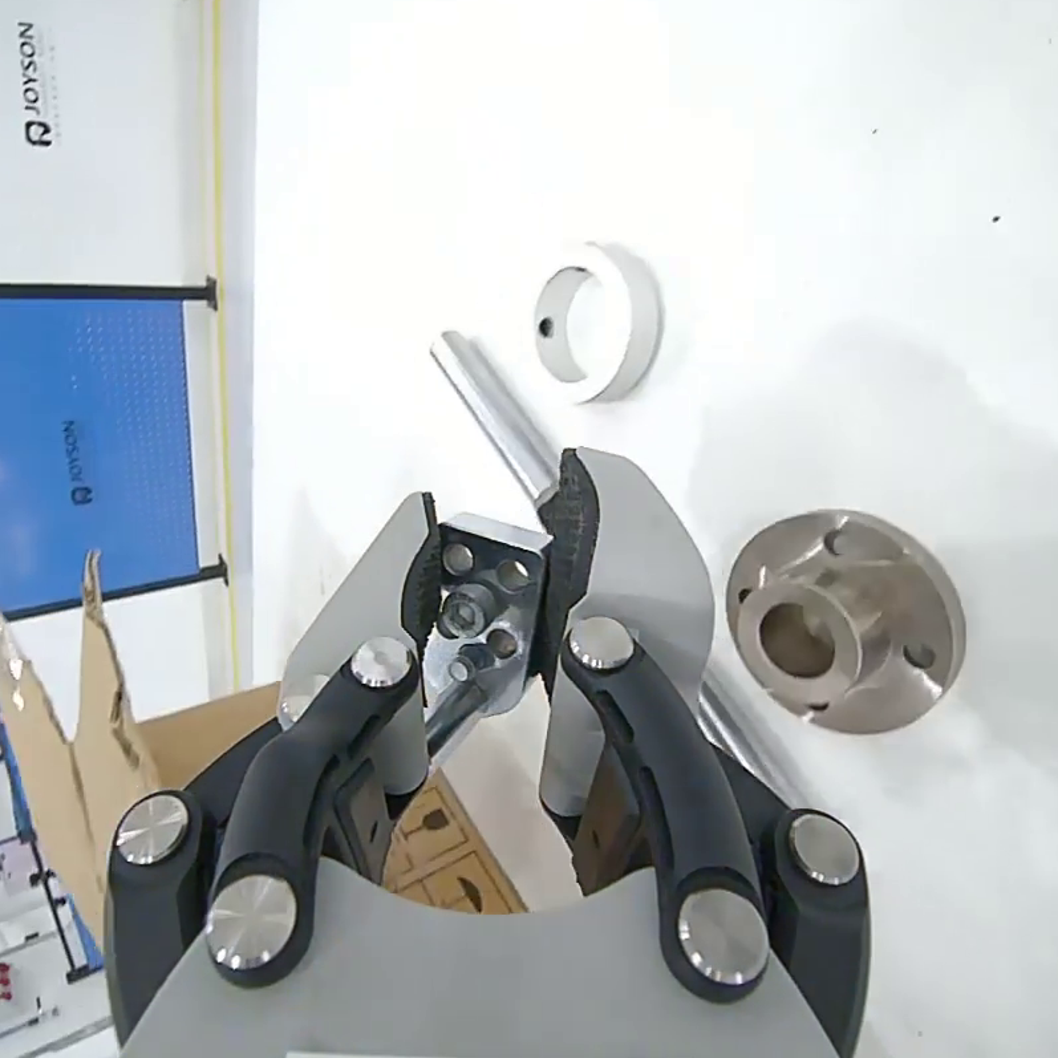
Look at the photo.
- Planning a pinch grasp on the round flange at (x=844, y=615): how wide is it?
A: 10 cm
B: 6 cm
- B
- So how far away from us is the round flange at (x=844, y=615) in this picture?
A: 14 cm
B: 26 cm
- A
